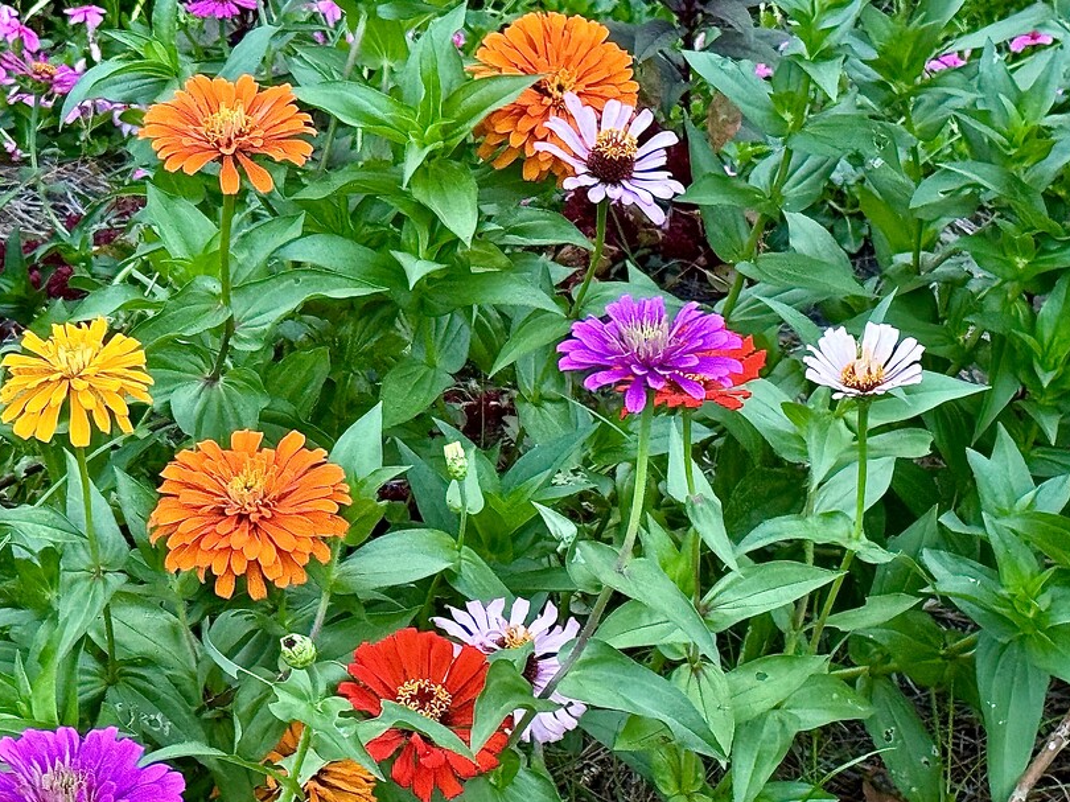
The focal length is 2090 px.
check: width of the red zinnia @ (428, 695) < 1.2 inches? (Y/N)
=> N
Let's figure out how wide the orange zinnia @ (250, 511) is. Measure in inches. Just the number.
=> 3.3
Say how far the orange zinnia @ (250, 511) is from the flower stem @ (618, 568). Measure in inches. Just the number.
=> 6.0
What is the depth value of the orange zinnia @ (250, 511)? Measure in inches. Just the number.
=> 33.6
